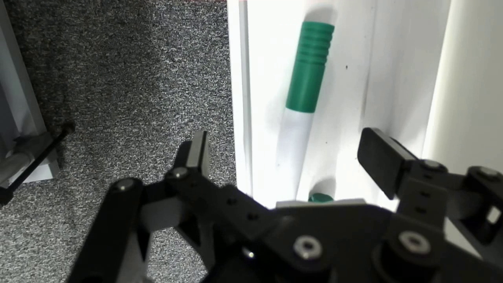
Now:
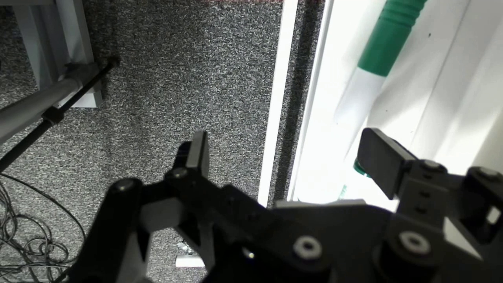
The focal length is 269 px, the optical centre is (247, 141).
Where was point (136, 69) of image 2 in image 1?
[93, 131]
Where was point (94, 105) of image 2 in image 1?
[50, 176]
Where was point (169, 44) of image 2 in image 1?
[125, 102]
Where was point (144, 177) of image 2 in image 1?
hidden
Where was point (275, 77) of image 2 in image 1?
[236, 117]
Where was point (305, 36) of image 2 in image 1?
hidden
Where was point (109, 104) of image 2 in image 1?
[68, 172]
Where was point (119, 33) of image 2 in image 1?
[71, 99]
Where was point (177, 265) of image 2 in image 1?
out of view
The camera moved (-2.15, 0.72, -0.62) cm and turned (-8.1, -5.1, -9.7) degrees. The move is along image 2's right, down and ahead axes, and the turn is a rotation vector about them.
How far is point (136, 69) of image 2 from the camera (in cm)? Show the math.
Match in image 1: (93, 131)
Lens distortion: small
Without the rotation = (93, 131) rotated by (8.1, 5.1, 9.7) degrees = (127, 71)
Parallax in x = 127 − 136 = -9 px, too small to triangulate
Estimated depth ≈ 77.5 cm
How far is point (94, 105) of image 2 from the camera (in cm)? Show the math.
Match in image 1: (50, 176)
Lens distortion: small
Without the rotation = (50, 176) rotated by (8.1, 5.1, 9.7) degrees = (85, 107)
Parallax in x = 85 − 94 = -9 px, too small to triangulate
Estimated depth ≈ 76.6 cm
